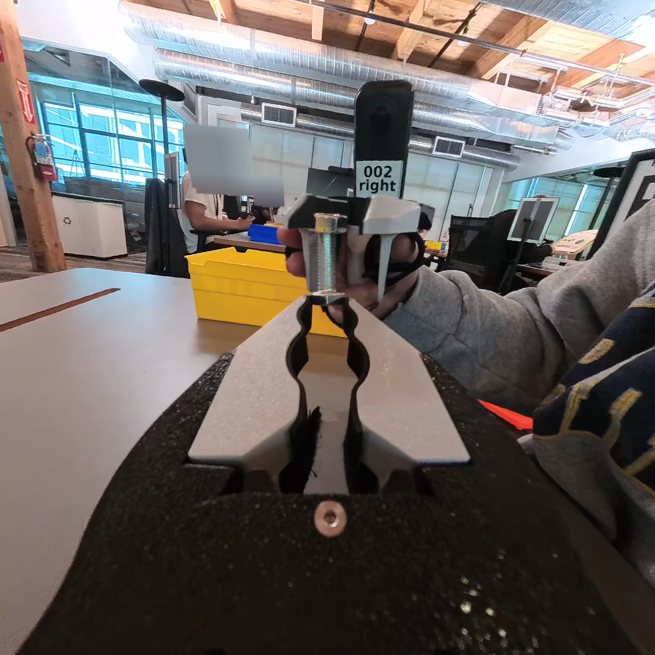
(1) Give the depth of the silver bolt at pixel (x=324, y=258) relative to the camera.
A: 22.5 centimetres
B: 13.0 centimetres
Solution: B
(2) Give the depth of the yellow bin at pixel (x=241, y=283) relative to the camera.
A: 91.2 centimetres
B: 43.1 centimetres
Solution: B
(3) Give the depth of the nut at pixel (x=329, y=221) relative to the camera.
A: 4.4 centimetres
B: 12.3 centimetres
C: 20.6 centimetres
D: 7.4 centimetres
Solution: B
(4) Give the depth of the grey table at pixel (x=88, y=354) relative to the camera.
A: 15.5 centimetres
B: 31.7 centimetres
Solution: B
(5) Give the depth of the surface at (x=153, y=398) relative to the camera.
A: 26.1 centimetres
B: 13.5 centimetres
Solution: A
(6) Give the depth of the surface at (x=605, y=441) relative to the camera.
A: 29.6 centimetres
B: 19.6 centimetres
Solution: B
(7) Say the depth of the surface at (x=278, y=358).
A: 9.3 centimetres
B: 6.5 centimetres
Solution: A
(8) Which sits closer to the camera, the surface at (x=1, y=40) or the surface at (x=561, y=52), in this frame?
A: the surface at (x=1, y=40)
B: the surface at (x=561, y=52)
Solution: A
